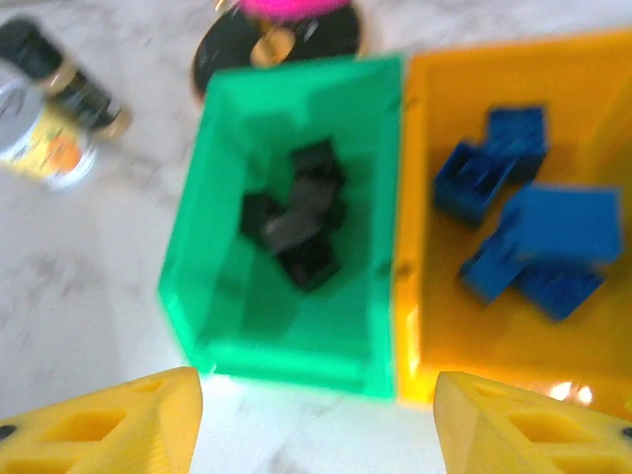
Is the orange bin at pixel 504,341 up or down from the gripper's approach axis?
Down
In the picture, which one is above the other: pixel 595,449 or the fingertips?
The fingertips
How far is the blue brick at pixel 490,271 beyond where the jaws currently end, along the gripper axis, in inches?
4.2 in
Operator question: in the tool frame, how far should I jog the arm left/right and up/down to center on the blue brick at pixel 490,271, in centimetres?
8.9 cm to the right; 2.6 cm down
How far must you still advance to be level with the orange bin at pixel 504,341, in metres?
0.104 m
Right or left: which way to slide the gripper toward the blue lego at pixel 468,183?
Right
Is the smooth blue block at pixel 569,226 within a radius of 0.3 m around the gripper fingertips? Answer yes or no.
Yes
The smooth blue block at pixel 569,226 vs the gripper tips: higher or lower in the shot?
Higher
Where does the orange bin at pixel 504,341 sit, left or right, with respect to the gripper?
Right
